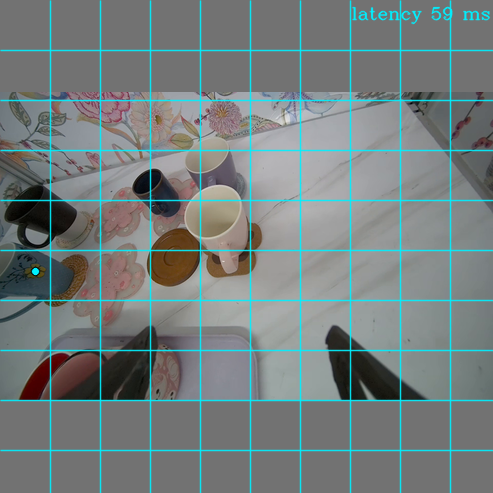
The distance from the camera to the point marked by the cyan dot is 305 millimeters.
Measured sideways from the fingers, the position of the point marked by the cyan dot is 360 millimeters left.
